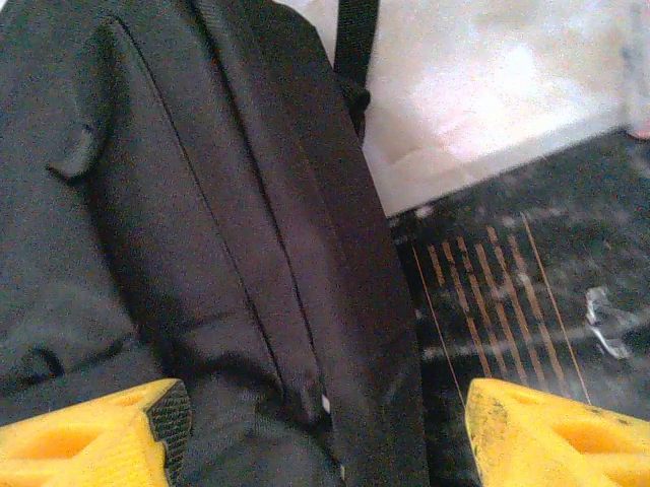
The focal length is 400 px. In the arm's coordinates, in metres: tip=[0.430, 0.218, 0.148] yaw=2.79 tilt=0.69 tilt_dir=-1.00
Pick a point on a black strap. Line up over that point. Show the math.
Black strap: at (355, 41)
Spot straight below the gripper: (460, 311)
Error right in the image ≈ -0.063 m
Error up in the image ≈ 0.146 m
Image right, in the arm's axes = (cos(yaw), sin(yaw)) = (cos(2.79), sin(2.79)) = (-0.939, 0.344)
Image up, in the arm's axes = (-sin(yaw), cos(yaw)) = (-0.344, -0.939)
Move = error right × image right + error up × image up = -0.063 × (-0.939, 0.344) + 0.146 × (-0.344, -0.939) = (0.009, -0.159) m
Target = tip + move = (0.430, 0.218) + (0.009, -0.159) = (0.439, 0.059) m
Distance to move = √(0.009² + (-0.159)²) = 0.159 m
Lined up already (within 0.02 m)? 0.159 ≥ 0.02, so no
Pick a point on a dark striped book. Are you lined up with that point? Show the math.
Dark striped book: at (508, 284)
Spot straight below the gripper: (460, 311)
Error right in the image ≈ 0.021 m
Error up in the image ≈ 0.014 m
Image right, in the arm's axes = (cos(yaw), sin(yaw)) = (cos(2.79), sin(2.79)) = (-0.939, 0.344)
Image up, in the arm's axes = (-sin(yaw), cos(yaw)) = (-0.344, -0.939)
Move = error right × image right + error up × image up = 0.021 × (-0.939, 0.344) + 0.014 × (-0.344, -0.939) = (-0.025, -0.006) m
Target = tip + move = (0.430, 0.218) + (-0.025, -0.006) = (0.405, 0.212) m
Distance to move = √((-0.025)² + (-0.006)²) = 0.026 m
Lined up (within 0.02 m)? 0.026 ≥ 0.02, so no
